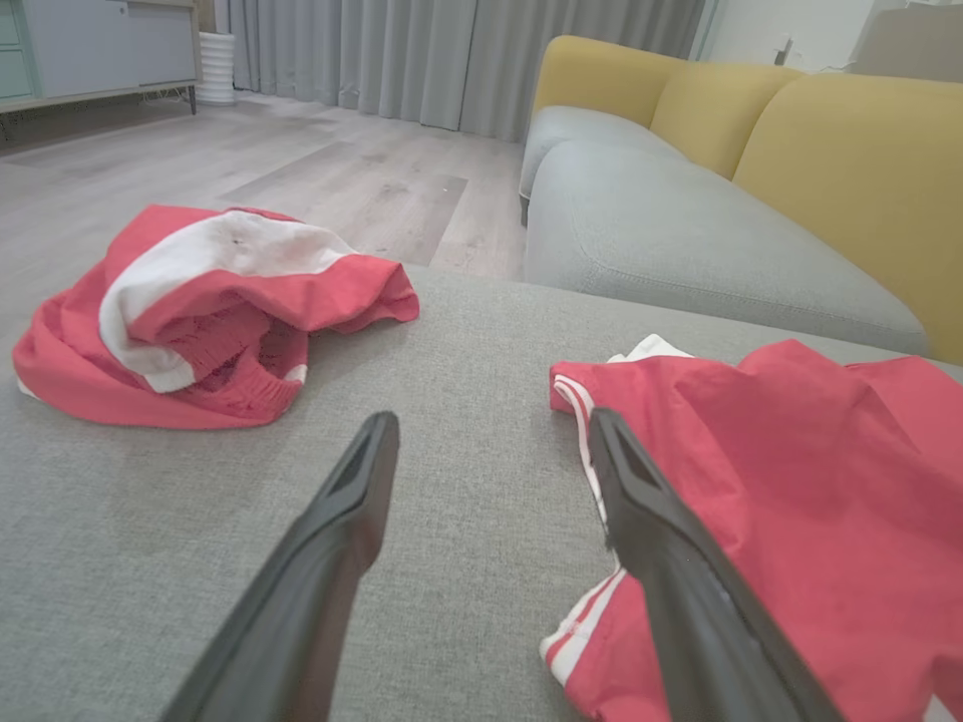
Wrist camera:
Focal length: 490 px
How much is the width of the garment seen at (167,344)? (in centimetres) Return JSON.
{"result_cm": 10.3}
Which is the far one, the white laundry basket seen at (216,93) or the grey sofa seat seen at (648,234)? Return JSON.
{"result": "white laundry basket"}
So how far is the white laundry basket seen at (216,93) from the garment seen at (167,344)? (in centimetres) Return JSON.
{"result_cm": 342.6}
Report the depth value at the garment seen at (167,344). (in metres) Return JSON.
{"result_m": 0.206}
